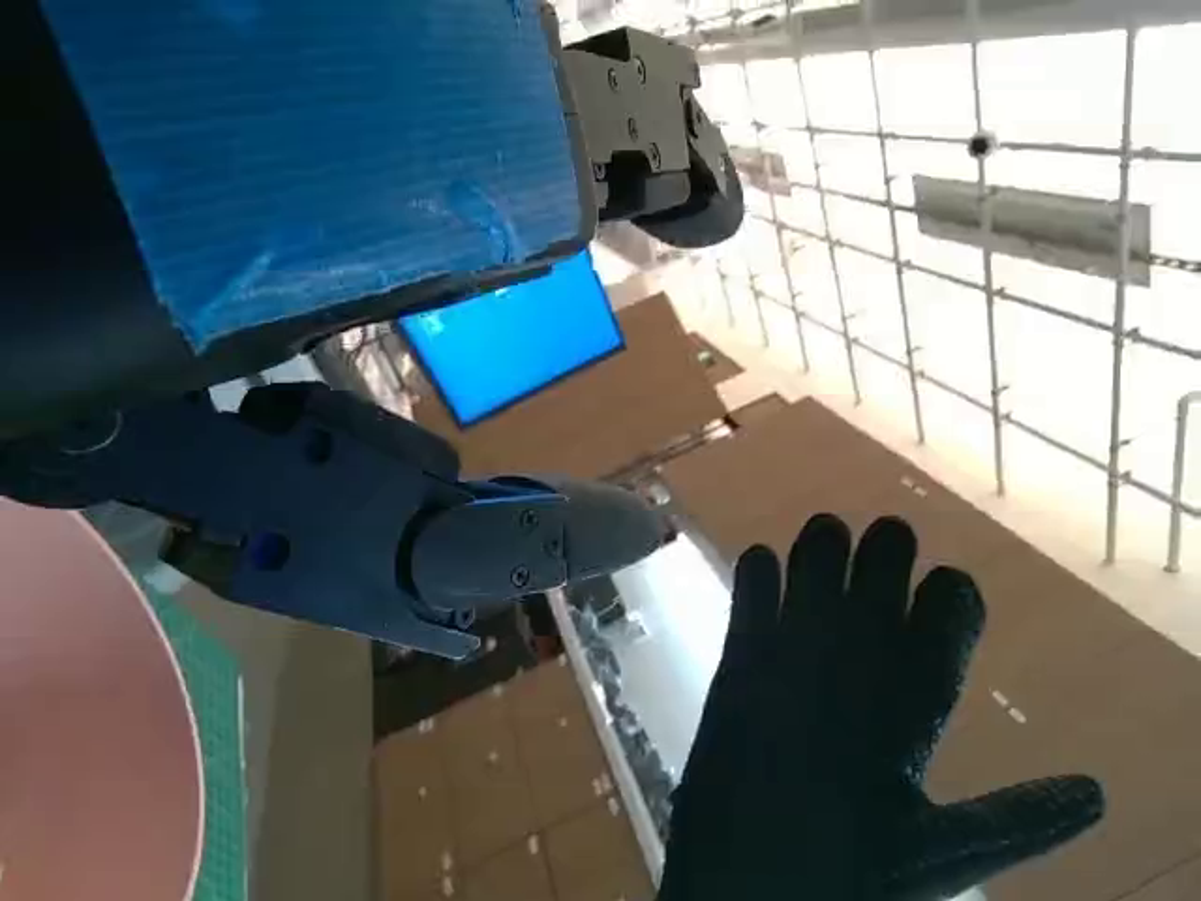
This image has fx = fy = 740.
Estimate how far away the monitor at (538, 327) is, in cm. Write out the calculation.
Real size ≈ 36.4 cm
Edge pixels: (429, 374), (606, 298)
Apparent size = √((606 - 429)² + (374 - 298)²) = 193 px
Distance from the camera = focal length × real size / apparent size = 740 × 36.4 / 193 = 139.6 cm
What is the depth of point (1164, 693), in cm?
211.1
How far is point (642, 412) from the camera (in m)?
3.51
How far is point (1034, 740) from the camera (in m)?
2.09
